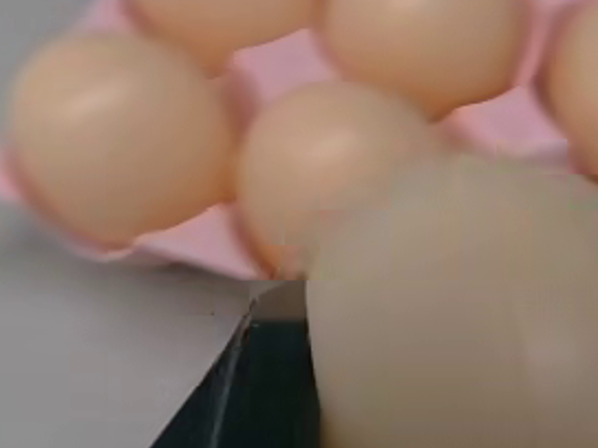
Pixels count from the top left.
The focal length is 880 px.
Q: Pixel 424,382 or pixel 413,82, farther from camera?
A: Pixel 413,82.
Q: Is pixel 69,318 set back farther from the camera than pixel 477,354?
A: Yes.
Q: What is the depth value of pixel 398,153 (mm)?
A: About 147 millimeters.
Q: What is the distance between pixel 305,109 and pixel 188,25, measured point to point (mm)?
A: About 37 millimeters.
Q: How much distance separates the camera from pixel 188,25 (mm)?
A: About 174 millimeters.
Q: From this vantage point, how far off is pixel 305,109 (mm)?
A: About 152 millimeters.
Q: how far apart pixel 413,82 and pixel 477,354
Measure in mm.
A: About 101 millimeters.
